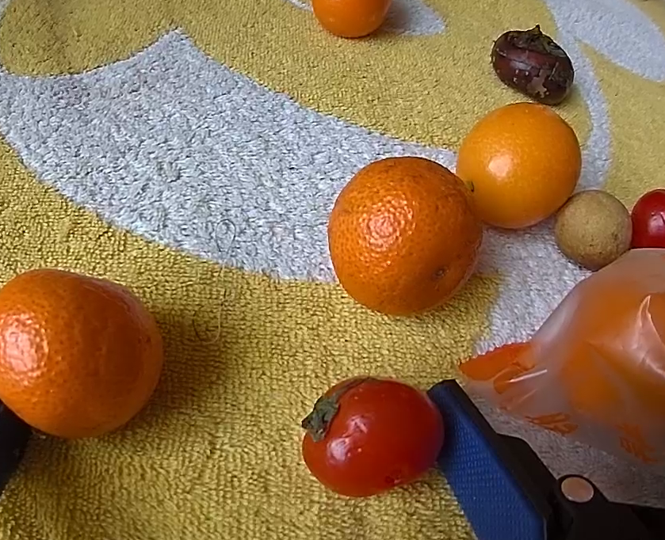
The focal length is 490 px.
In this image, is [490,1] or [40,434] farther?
[490,1]

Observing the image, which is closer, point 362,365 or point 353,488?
point 353,488

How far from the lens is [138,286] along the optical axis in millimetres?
123

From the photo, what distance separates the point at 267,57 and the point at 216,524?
0.173 m

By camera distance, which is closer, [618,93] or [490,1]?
[618,93]

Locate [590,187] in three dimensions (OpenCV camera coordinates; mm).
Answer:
(106, -31, 175)

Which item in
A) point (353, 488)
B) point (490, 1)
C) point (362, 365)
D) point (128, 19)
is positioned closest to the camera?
point (353, 488)

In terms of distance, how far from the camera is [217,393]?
11.1 cm

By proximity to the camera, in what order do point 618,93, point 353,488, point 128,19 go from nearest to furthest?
point 353,488
point 128,19
point 618,93

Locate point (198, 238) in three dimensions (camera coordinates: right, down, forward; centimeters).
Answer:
(-3.8, -0.9, 13.5)

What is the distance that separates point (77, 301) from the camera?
0.083 m

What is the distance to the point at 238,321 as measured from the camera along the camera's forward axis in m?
0.123

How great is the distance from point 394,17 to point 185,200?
0.504 ft

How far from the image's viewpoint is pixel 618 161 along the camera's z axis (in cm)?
18.8

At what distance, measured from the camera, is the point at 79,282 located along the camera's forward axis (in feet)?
0.286

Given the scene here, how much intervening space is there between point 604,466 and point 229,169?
0.146 meters

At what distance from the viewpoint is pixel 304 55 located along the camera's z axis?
0.632 ft

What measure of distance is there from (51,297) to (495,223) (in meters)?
0.124

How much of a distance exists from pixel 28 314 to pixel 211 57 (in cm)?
14.5

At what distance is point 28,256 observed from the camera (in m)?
0.122

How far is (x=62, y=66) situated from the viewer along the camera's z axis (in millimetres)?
171

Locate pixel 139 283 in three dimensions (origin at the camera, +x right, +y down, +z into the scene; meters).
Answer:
(-0.051, 0.004, 0.124)

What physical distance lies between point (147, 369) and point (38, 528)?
4.7cm
